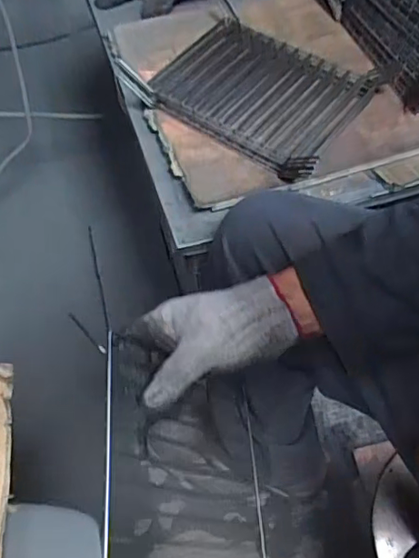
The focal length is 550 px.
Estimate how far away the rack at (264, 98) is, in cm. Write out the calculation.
Edges: (113, 30), (352, 120)
Physical size ≈ 33.7 cm
Size in the image = √((352 - 113)² + (120 - 30)²) = 255 px
Distance = focal length × physical size / size in the image = 550 × 33.7 / 255 = 72.7 cm
